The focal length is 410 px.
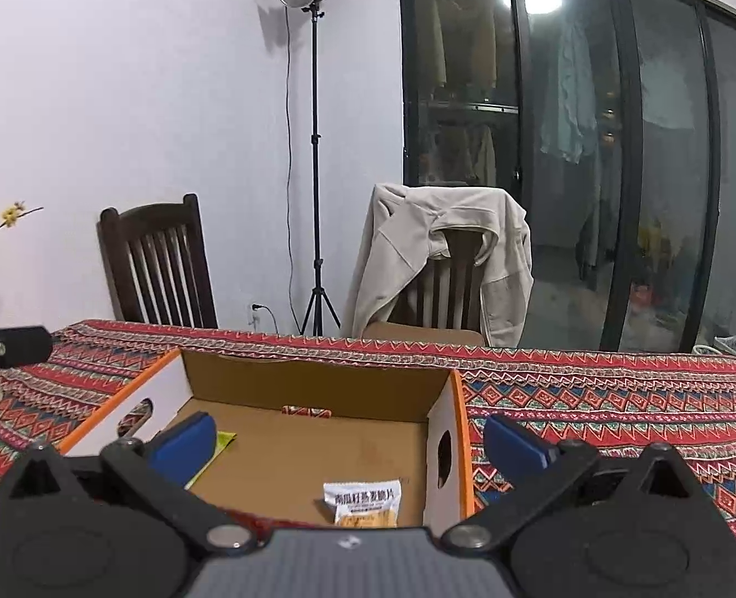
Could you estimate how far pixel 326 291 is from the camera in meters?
1.905

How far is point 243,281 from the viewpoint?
4.972 feet

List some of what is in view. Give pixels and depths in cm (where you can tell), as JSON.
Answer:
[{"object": "white snack packet", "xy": [364, 503], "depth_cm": 29.5}, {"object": "open cardboard box", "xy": [447, 418]}, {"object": "lime-green snack packet", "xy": [220, 445]}]

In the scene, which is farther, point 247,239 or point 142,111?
point 247,239

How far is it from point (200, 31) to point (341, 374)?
126.5 cm

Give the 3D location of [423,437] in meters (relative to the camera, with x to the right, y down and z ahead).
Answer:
(0.059, 0.145, 0.412)

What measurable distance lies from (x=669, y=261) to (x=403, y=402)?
2161 mm

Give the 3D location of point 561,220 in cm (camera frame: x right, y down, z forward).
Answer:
(111.2, -45.5, 214.1)

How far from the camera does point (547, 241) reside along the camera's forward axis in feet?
7.186

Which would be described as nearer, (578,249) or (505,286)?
(505,286)

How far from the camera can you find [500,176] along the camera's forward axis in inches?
75.95

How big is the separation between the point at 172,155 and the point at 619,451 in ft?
3.989

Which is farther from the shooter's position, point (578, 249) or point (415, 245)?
point (578, 249)

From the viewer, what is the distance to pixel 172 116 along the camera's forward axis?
3.308ft

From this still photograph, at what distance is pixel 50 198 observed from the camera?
627 mm

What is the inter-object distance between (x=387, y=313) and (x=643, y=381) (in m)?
0.858

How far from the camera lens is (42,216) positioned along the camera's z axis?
2.001 ft

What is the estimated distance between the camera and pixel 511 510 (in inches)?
2.42
